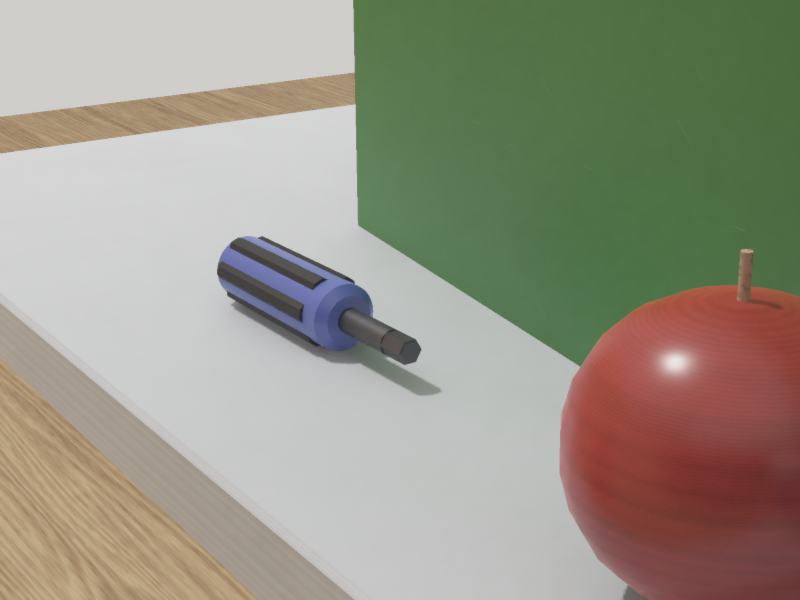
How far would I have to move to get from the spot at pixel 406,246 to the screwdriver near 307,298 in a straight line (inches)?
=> 4.1 inches
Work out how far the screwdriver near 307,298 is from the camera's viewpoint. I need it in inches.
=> 17.3 inches
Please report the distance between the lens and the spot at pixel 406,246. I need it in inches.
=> 21.2 inches
